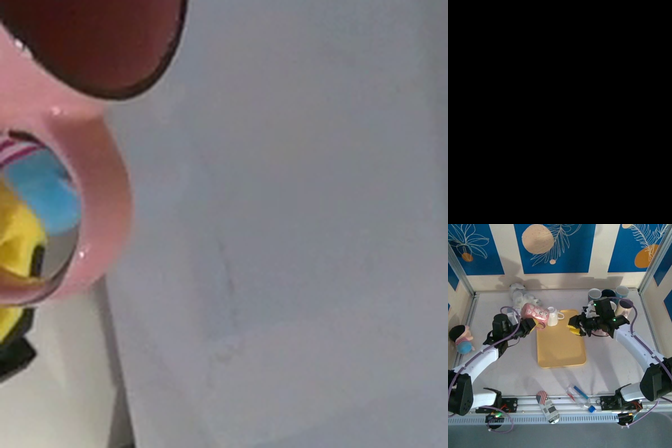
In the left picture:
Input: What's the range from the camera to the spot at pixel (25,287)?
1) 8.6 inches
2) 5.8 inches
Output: 1
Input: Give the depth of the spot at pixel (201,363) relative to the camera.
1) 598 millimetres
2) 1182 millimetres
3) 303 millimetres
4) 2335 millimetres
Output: 1
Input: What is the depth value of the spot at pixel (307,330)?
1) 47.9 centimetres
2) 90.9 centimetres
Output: 1
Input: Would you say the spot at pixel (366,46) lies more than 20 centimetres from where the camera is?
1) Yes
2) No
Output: 1
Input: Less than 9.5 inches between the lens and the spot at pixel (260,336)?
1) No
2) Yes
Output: 1
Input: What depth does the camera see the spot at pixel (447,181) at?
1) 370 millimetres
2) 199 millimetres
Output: 1
